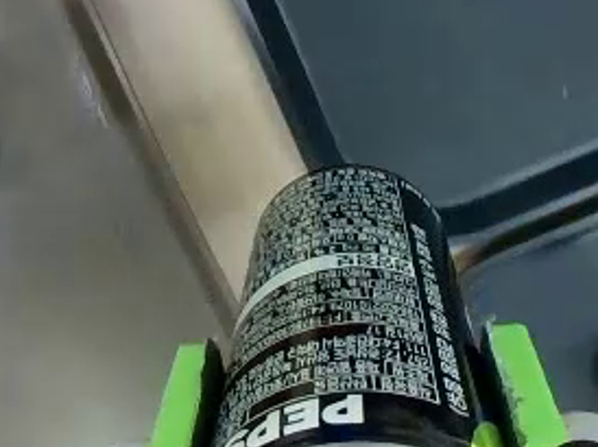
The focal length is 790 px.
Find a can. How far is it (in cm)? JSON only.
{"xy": [341, 284], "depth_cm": 13.5}
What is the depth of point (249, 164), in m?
0.32
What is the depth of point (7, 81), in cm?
29.8
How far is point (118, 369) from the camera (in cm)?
34.1
